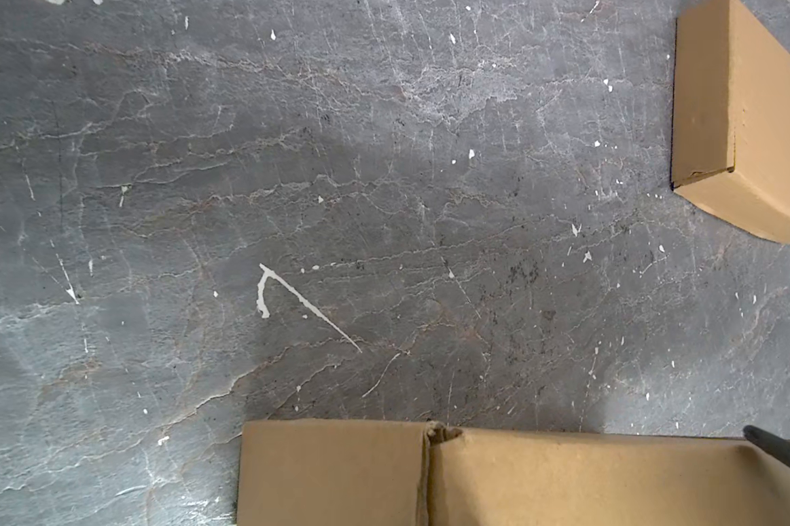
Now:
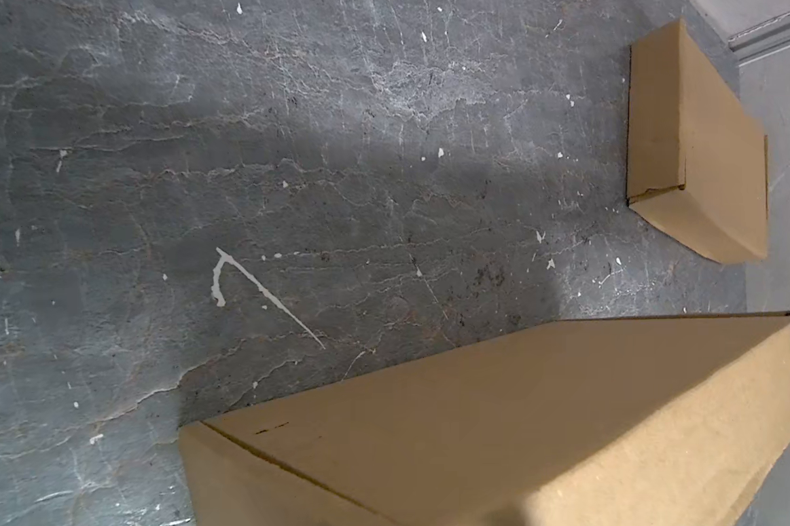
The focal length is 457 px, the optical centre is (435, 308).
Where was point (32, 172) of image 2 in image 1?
[99, 209]
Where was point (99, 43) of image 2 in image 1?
[150, 84]
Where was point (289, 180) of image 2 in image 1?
[324, 195]
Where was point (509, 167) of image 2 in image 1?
[542, 162]
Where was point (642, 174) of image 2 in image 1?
[688, 156]
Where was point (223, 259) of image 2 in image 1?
[266, 274]
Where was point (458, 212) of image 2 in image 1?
[490, 211]
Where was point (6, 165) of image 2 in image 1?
[78, 205]
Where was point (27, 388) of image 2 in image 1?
[105, 398]
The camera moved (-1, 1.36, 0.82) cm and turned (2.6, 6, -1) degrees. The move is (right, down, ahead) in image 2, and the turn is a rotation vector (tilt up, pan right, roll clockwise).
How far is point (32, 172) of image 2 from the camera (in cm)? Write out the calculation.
Same point in image 1: (99, 209)
Lens distortion: small, but non-square pixels can throw off triangulation
Estimated depth ≈ 17.0 cm
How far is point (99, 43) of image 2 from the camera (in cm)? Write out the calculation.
Same point in image 1: (150, 84)
Lens distortion: small, but non-square pixels can throw off triangulation
Estimated depth ≈ 18.4 cm
